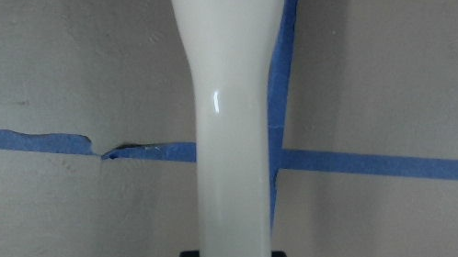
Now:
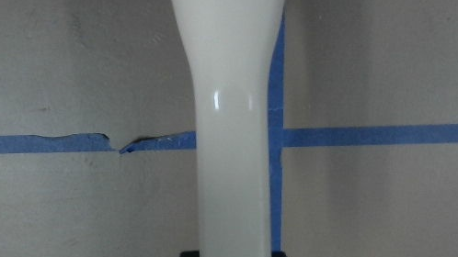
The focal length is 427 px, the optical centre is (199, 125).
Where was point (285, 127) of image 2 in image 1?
[284, 147]
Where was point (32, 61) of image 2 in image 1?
[14, 48]
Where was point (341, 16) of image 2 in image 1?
[356, 32]
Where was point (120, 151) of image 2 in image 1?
[102, 157]
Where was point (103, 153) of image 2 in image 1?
[83, 157]
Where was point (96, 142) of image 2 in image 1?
[76, 144]
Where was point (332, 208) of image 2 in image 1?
[326, 239]
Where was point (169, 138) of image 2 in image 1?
[157, 147]
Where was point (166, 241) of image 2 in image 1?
out of view
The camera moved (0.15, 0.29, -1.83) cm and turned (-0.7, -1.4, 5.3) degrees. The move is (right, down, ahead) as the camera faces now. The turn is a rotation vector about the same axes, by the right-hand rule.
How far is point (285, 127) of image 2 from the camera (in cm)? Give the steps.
Same point in image 1: (284, 147)
Lens distortion: small
With the camera's turn undone = (284, 147) rotated by (0.7, 1.4, -5.3) degrees = (296, 133)
Disparity in x = 296 − 285 = 11 px
Pixels from centre = 296 − 199 = 97 px
Depth = (focal length × move right − pixels from centre × move ahead) / disparity = (427 × 0.15 − 97 × (-1.83)) / 11 = (64.05 − (-177.51)) / 11 = 241.56 / 11 = 22.0 cm
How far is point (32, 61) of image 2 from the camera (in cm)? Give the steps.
Same point in image 1: (14, 48)
Lens distortion: small
With the camera's turn undone = (14, 48) rotated by (0.7, 1.4, -5.3) degrees = (19, 60)
Disparity in x = 19 − 32 = -13 px
Pixels from centre = 19 − 199 = -180 px
Depth = (focal length × move right − pixels from centre × move ahead) / disparity = (427 × 0.15 − (-180) × (-1.83)) / (-13) = (64.05 − 329.4) / (-13) = -265.35 / (-13) = 20.4 cm
